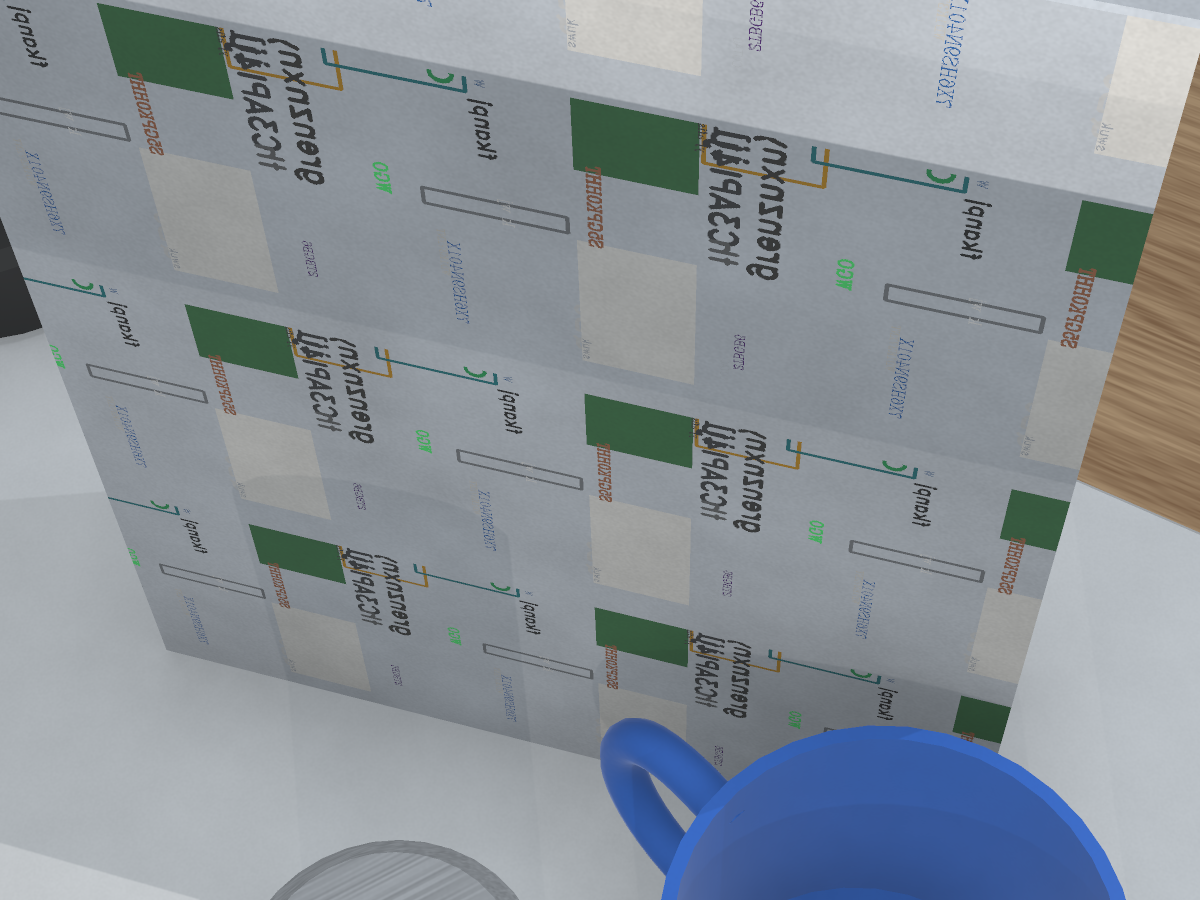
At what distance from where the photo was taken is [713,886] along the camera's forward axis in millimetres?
472

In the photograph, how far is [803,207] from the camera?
1.143 ft

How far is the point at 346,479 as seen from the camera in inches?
18.10

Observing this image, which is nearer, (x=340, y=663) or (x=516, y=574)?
(x=516, y=574)

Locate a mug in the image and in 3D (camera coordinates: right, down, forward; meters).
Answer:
(853, 820), at (0.055, 0.081, 0.482)

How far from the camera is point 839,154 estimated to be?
336 mm

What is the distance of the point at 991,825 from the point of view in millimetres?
465

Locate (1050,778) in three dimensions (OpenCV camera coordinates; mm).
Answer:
(108, 79, 532)

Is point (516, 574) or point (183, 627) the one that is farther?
point (183, 627)

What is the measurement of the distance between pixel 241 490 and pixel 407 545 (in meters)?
0.038

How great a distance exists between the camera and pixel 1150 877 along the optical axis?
1.698 ft

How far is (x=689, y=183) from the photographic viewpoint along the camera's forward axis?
1.153ft

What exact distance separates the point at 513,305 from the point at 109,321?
3.61 inches

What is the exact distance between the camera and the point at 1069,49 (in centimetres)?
30.5

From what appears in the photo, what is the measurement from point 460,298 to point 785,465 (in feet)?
0.222

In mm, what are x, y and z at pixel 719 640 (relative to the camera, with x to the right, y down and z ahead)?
(25, 40, 471)

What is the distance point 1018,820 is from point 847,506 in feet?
0.284

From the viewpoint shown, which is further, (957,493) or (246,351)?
(246,351)
